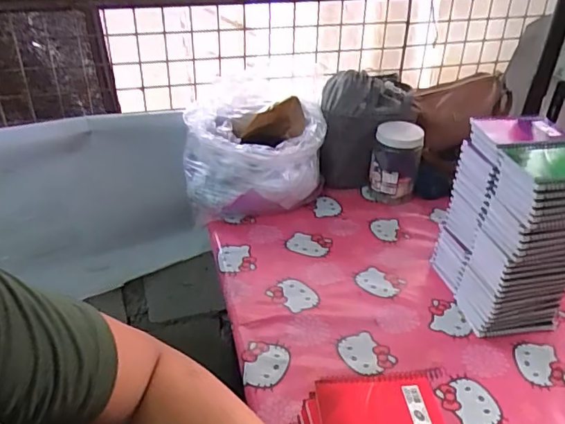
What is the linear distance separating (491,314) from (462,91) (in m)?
0.596

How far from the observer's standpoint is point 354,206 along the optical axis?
3.585 feet

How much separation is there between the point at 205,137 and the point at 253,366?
0.463 m

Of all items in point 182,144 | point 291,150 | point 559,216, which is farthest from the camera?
point 182,144

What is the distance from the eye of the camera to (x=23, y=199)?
107.3 centimetres

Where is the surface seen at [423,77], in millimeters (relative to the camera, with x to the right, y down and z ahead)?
(346, -329, 1257)

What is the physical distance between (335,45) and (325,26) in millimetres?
57

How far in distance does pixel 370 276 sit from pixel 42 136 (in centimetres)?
70.8

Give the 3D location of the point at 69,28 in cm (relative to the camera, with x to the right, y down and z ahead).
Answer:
(-42.9, -36.9, 103.3)

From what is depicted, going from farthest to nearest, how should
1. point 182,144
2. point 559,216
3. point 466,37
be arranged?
point 466,37 > point 182,144 > point 559,216

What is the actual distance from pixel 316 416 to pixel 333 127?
663mm

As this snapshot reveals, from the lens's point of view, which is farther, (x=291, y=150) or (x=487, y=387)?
(x=291, y=150)

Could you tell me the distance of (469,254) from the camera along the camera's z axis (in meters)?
0.820

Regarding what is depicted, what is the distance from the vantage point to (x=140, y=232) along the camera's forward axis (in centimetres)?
115.7

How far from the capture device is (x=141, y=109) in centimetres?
109.1

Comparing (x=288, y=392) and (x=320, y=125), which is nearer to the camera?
(x=288, y=392)

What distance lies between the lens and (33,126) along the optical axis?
40.41 inches

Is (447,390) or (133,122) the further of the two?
(133,122)

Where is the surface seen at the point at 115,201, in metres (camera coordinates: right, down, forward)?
(-0.366, -0.022, 1.122)

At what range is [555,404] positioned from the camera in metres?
0.696

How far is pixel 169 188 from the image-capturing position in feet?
3.691

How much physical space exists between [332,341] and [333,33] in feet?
2.265

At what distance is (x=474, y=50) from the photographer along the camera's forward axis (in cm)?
126.0
